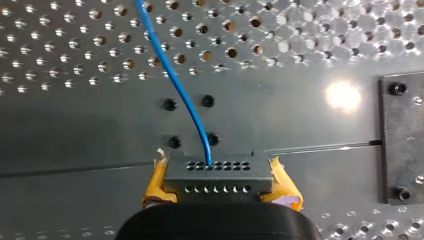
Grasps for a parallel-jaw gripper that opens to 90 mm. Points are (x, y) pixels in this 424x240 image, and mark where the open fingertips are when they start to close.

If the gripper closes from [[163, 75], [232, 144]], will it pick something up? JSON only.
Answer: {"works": true}

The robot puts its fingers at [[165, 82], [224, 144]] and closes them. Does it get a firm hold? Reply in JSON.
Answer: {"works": true}

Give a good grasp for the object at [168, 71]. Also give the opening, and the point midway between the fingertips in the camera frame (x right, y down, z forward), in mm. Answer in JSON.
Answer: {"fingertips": [[163, 137], [229, 82]], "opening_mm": 53, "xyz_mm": [-11, -11, 183]}

